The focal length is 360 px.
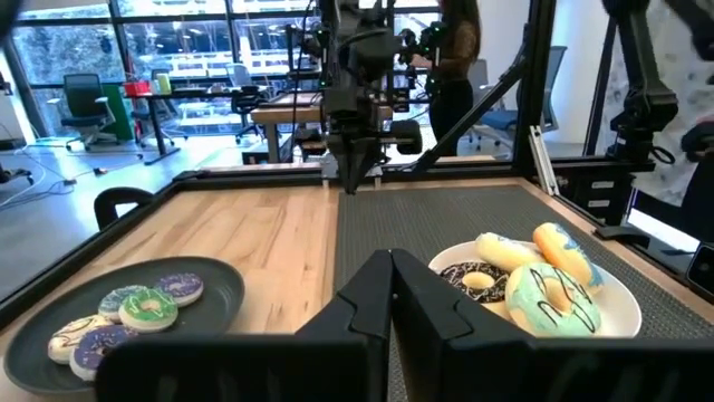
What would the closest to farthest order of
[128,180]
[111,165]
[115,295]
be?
[115,295], [128,180], [111,165]

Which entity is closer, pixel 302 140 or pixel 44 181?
pixel 302 140

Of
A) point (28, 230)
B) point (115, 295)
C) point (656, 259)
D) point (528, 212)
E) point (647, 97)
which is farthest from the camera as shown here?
point (28, 230)

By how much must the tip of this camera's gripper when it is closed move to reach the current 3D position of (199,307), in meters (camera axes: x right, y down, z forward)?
(-0.178, 0.087, 0.266)

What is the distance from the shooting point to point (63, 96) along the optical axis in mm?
4168

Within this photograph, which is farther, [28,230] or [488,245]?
[28,230]

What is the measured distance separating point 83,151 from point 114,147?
0.35 meters

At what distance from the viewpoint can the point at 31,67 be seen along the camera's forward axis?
4.06 meters

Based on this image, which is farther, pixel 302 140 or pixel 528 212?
pixel 528 212

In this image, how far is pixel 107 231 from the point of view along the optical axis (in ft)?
1.78

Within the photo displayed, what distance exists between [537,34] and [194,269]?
69.9 cm

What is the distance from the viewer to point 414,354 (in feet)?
0.25

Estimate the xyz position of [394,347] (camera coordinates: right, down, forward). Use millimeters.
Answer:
(31, 126, 321)

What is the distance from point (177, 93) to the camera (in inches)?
151.91

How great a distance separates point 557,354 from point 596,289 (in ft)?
1.25

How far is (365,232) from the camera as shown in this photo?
21.36 inches

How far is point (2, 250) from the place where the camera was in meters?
2.32

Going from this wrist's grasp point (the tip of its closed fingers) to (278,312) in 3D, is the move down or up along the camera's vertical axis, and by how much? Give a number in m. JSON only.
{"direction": "down", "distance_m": 0.091}

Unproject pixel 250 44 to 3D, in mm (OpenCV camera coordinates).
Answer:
(-1172, -1732, 3855)

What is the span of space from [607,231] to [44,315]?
0.67 meters

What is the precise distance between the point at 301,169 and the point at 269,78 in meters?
3.52

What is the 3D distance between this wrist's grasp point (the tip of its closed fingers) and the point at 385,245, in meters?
0.39

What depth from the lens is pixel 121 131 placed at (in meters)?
4.27

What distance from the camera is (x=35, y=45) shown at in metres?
3.99

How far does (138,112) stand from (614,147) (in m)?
4.73

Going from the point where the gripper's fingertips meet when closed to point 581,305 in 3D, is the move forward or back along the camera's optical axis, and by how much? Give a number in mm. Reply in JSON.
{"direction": "forward", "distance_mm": 197}

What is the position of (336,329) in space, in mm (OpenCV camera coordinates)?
(-4, 21, 61)
